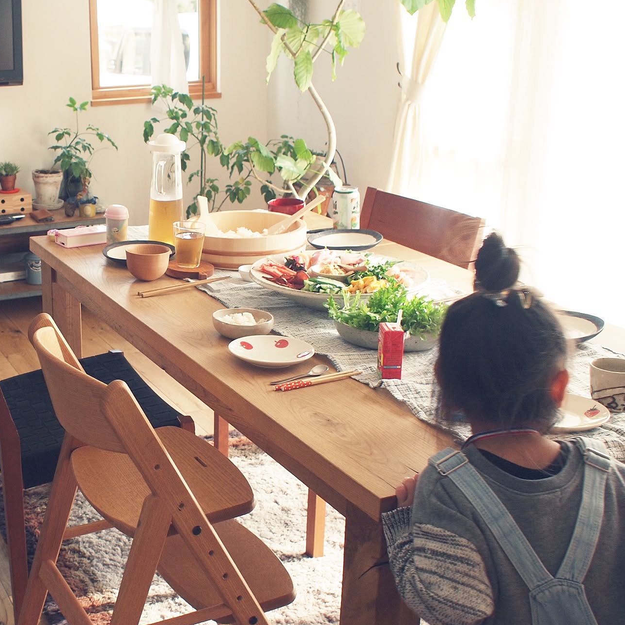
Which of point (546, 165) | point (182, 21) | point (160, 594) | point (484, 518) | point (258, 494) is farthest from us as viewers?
point (182, 21)

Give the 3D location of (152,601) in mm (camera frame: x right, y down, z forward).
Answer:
(-389, 703, 2154)

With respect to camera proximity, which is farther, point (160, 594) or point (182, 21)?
point (182, 21)

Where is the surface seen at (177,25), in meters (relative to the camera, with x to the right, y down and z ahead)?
(-0.67, -1.43, 4.43)

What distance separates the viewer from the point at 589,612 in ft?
3.74

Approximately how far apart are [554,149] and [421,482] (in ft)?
7.74

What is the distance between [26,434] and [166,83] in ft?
9.44

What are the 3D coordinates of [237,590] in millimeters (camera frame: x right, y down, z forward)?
(-123, 458, 1464)

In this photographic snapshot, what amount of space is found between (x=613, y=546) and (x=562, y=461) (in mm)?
123

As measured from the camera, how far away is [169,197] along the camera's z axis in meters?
2.44

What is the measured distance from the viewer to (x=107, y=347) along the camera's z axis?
12.7 ft

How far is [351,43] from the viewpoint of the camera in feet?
10.5

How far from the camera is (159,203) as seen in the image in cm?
243

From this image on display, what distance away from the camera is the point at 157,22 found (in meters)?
4.41

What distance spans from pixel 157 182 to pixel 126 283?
1.21ft

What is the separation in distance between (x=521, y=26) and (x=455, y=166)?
2.12 feet

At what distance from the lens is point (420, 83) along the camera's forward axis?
376cm

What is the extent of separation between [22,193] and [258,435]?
9.96 feet

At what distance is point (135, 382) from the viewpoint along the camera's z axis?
223 centimetres

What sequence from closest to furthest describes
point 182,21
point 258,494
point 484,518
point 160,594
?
point 484,518
point 160,594
point 258,494
point 182,21

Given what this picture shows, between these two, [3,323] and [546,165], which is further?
[3,323]

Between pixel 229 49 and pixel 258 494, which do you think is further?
pixel 229 49

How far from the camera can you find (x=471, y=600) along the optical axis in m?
1.11
